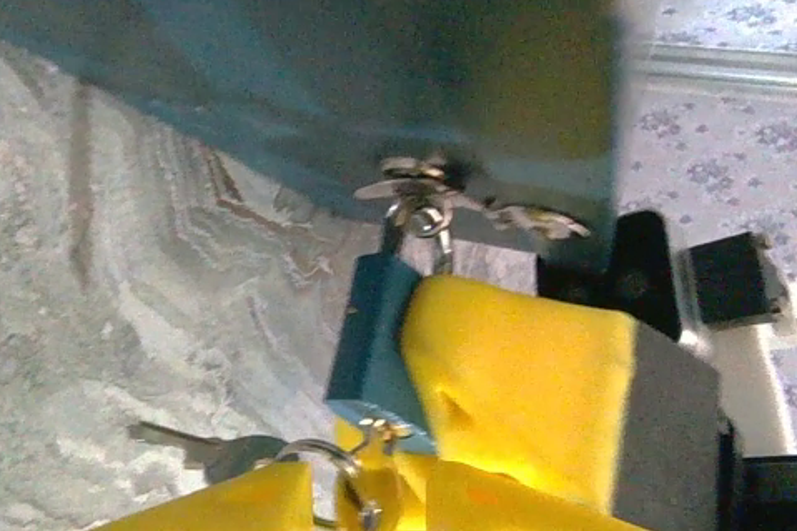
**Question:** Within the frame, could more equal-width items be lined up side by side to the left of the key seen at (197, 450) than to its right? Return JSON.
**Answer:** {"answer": "no"}

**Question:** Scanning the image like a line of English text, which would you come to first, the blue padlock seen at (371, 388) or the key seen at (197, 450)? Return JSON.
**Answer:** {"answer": "the key"}

